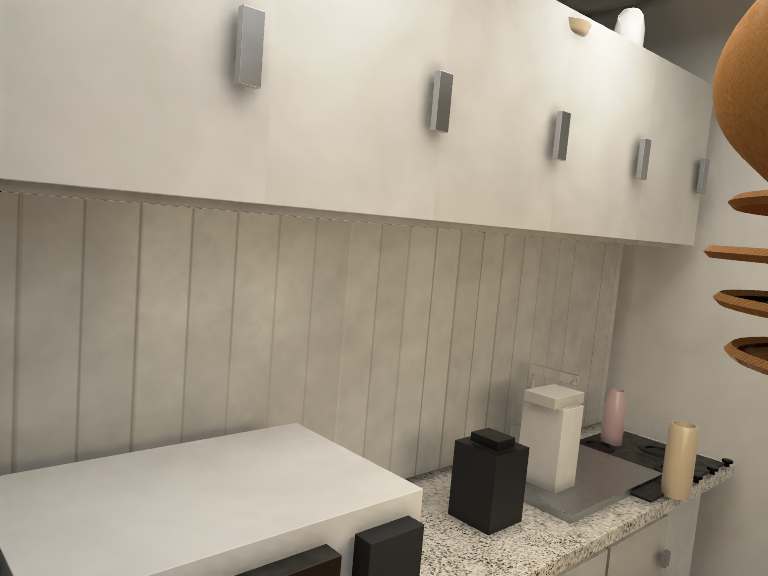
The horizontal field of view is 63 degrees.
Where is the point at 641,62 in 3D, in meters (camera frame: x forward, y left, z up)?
(2.318, -0.957, 0.838)

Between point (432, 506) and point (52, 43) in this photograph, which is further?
point (432, 506)

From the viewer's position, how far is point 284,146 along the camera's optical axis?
1.359m

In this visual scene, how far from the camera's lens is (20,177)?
103.4cm

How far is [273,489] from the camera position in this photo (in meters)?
1.304

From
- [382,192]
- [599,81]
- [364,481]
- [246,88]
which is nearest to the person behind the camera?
[246,88]

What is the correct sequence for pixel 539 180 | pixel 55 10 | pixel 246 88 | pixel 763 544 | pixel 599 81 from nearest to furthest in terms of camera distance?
pixel 55 10 → pixel 246 88 → pixel 539 180 → pixel 599 81 → pixel 763 544

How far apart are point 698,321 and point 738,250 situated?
6.737 ft

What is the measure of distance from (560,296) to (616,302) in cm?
59.7

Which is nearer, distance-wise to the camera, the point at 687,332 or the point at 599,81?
the point at 599,81

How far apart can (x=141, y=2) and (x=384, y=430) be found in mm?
1509

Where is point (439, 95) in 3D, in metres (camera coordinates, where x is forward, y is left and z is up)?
(1.593, -0.142, 0.492)

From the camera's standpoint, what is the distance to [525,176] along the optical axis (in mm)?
1942

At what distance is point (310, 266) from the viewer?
1.861 metres

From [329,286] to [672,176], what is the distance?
1605mm

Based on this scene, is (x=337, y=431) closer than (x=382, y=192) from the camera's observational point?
No

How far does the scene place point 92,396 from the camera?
149.0 cm

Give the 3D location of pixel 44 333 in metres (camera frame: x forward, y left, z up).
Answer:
(1.402, 0.763, -0.102)

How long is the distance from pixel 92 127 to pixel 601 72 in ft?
5.595

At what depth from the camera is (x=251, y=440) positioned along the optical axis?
1.574 metres

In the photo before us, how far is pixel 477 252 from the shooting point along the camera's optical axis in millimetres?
2363

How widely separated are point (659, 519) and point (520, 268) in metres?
1.114

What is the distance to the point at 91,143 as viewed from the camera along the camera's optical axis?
1100 mm
